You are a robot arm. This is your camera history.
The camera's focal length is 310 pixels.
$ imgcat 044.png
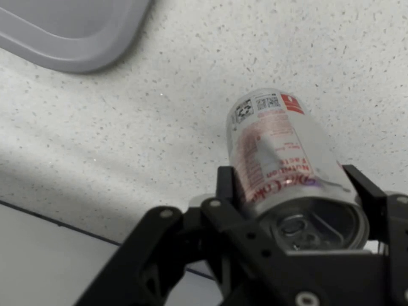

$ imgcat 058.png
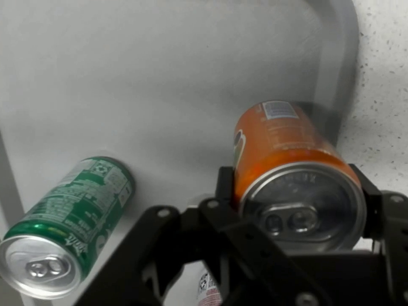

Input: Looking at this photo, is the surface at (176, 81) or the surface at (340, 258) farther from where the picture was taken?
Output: I think the surface at (176, 81).
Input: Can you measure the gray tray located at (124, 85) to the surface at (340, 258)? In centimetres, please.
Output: That's roughly 21 centimeters.
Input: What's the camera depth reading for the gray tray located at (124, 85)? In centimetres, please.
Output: It's roughly 25 centimeters from the lens.
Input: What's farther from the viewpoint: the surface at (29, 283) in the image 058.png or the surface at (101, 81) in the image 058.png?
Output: Farther: the surface at (101, 81) in the image 058.png
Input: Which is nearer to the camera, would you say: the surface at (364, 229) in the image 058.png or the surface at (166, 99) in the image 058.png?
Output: The surface at (364, 229) in the image 058.png sits closer.
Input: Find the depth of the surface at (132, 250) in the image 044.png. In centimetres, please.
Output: Roughly 10 centimeters from the viewpoint.
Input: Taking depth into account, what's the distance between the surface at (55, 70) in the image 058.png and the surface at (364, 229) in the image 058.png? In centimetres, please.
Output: 25 centimeters
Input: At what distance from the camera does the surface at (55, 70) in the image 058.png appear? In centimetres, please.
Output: Maybe 26 centimeters.
